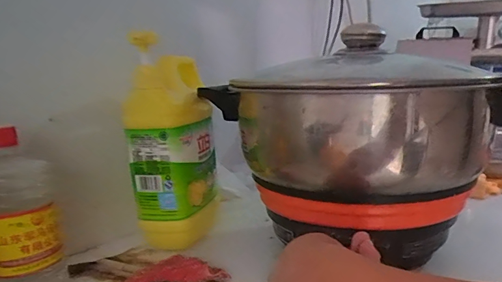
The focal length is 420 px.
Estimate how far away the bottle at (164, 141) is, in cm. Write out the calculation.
Opposite edges: (151, 31), (168, 250)
True size ≈ 26.4 cm
Apparent size = √((168 - 151)² + (250 - 31)²) = 220 px
Distance from the camera = focal length · true size / apparent size = 420 · 26.4 / 220 = 50.4 cm
